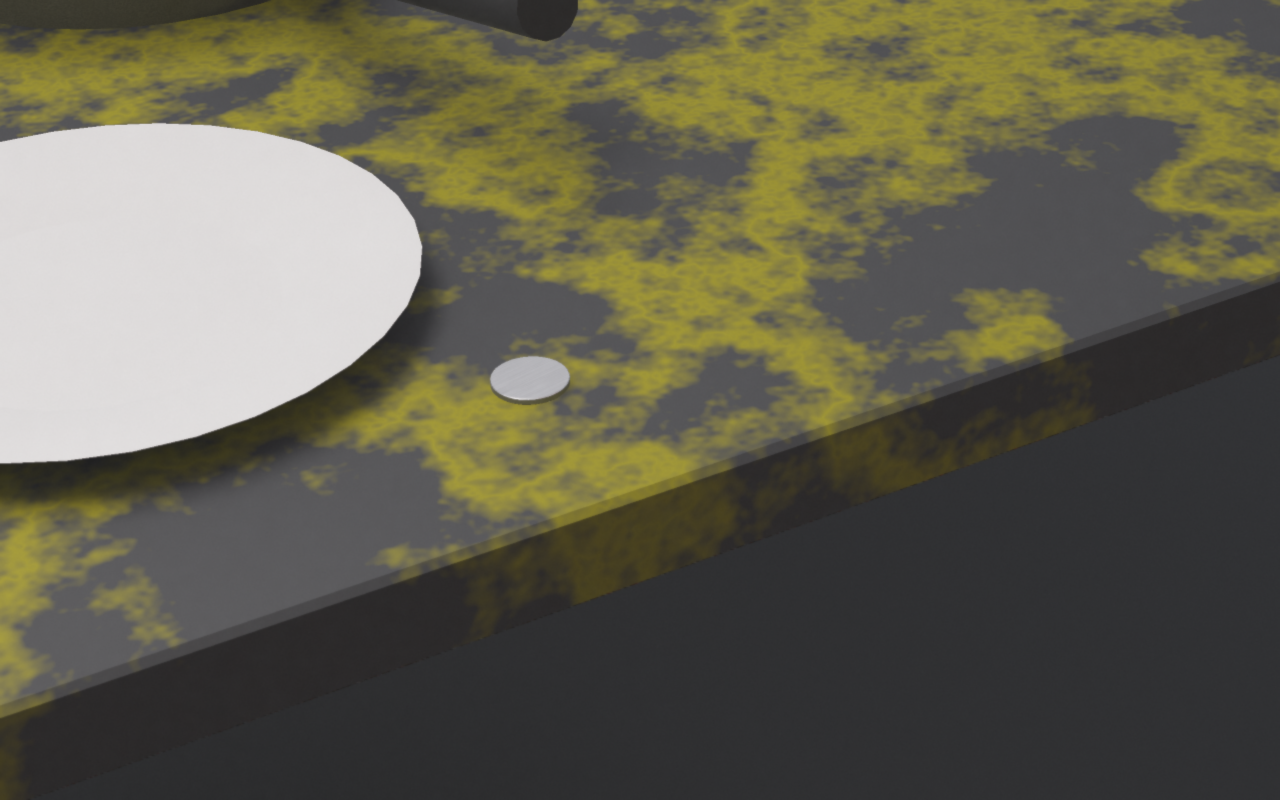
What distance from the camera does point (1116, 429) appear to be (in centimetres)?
226.6

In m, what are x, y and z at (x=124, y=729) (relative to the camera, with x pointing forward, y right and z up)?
(0.607, -0.123, -0.079)

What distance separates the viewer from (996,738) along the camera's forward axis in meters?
1.92

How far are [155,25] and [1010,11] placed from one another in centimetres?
30.3

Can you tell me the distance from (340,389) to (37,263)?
0.385 feet

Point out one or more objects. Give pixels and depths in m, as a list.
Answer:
- coin [530,380]: 0.696 m

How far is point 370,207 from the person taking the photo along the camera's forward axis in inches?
29.79

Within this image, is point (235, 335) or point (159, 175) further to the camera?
point (159, 175)

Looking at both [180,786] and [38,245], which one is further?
[180,786]

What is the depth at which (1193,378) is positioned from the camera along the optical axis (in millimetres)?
738

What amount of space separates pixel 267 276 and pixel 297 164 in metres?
0.05

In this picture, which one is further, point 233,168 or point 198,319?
point 233,168

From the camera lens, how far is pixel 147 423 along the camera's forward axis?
664 mm

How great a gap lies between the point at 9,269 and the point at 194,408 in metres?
0.11

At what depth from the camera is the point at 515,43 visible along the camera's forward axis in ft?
2.90

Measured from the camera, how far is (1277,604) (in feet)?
6.72

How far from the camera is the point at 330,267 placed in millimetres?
735

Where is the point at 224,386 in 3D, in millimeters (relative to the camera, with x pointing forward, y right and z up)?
(681, -111, 4)
